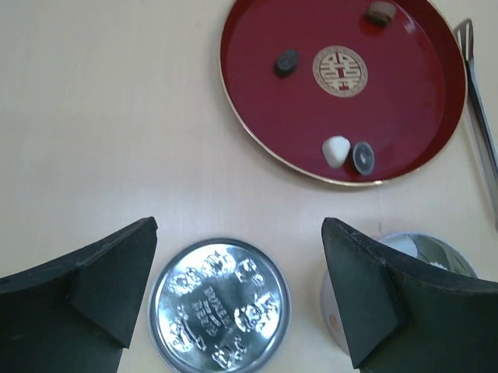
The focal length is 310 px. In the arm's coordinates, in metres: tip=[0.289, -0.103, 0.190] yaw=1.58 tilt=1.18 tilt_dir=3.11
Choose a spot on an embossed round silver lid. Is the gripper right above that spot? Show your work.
Embossed round silver lid: pixel (220, 305)
Going straight down, the gripper lands at: (226, 253)
Error right in the image ≈ -0.005 m
Error up in the image ≈ -0.051 m
Image right, in the arm's axes = (cos(yaw), sin(yaw)) = (cos(1.58), sin(1.58)) = (-0.009, 1.000)
Image up, in the arm's axes = (-sin(yaw), cos(yaw)) = (-1.000, -0.009)
Move = error right · image right + error up · image up = -0.005 · (-0.009, 1.000) + (-0.051) · (-1.000, -0.009) = (0.051, -0.005) m
New position = tip + move = (0.289, -0.103) + (0.051, -0.005) = (0.340, -0.108) m
Length of the move = √(0.051² + (-0.005)²) = 0.051 m
Lined up (within 0.02 m)? 0.051 ≥ 0.02, so no
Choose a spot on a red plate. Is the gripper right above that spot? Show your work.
Red plate: pixel (386, 87)
Going straight down, the gripper lands at: (226, 253)
Error right in the image ≈ 0.193 m
Error up in the image ≈ 0.202 m
Image right, in the arm's axes = (cos(yaw), sin(yaw)) = (cos(1.58), sin(1.58)) = (-0.009, 1.000)
Image up, in the arm's axes = (-sin(yaw), cos(yaw)) = (-1.000, -0.009)
Move = error right · image right + error up · image up = 0.193 · (-0.009, 1.000) + 0.202 · (-1.000, -0.009) = (-0.204, 0.191) m
New position = tip + move = (0.289, -0.103) + (-0.204, 0.191) = (0.085, 0.088) m
Length of the move = √((-0.204)² + 0.191²) = 0.279 m
Lined up (within 0.02 m)? 0.279 ≥ 0.02, so no
